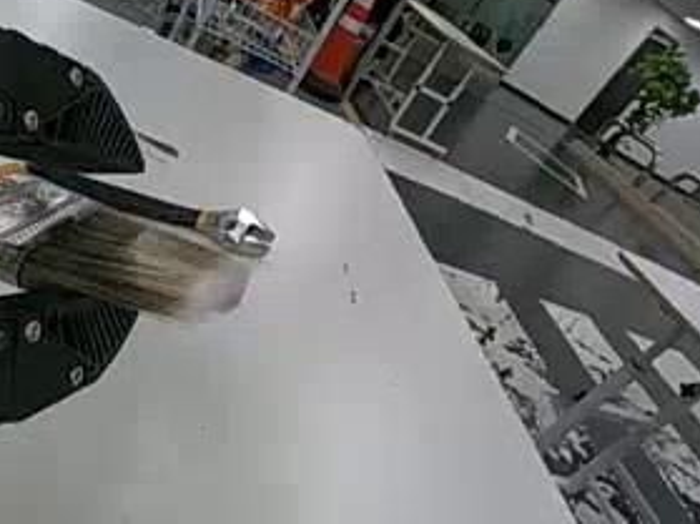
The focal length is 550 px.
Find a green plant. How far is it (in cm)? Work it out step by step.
Pixel: (668, 96)
Opposite edges: (644, 57), (668, 118)
Size in pixels = √((668 − 644)² + (118 − 57)²) = 66 px
True size ≈ 75.4 cm
Depth = focal length × true size / size in pixels = 550 × 75.4 / 66 = 628.3 cm
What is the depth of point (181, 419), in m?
0.287
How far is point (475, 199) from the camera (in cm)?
351.2
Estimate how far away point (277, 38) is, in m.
1.369
